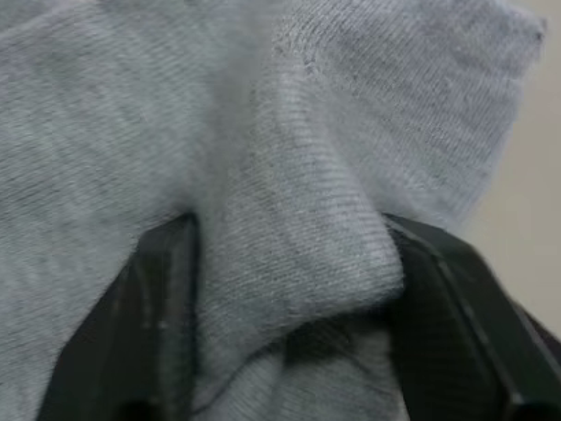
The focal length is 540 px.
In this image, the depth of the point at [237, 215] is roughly 0.08 m.
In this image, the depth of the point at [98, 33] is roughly 0.10 m.
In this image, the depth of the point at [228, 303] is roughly 0.08 m.
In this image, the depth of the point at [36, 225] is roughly 0.09 m.
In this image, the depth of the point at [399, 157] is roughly 0.10 m.
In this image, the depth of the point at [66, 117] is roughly 0.09 m.
